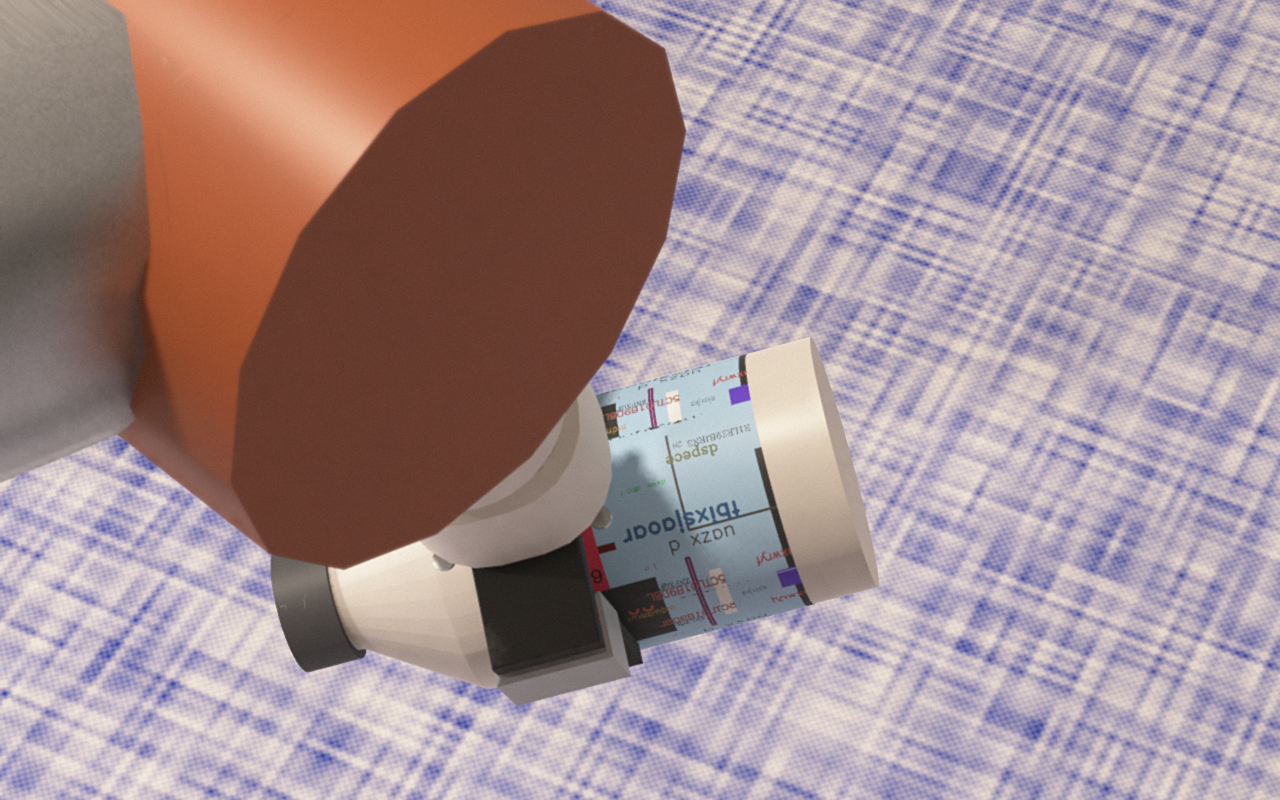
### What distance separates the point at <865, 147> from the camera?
The distance from the camera to the point at <865, 147> is 1058 millimeters.

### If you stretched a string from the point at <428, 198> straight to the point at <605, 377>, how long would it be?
The Euclidean distance from the point at <428, 198> to the point at <605, 377> measures 535 millimeters.

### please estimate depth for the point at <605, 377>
The z-distance from the camera to the point at <605, 377> is 992 millimeters.

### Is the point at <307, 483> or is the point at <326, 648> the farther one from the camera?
Between the point at <307, 483> and the point at <326, 648>, the greater distance from the camera belongs to the point at <326, 648>.

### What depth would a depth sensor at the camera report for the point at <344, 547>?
The distance from the camera to the point at <344, 547> is 492 millimeters.

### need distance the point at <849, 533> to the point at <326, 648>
The straight-line distance between the point at <849, 533> and the point at <326, 648> is 124 millimeters.

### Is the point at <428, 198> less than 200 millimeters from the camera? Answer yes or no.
no

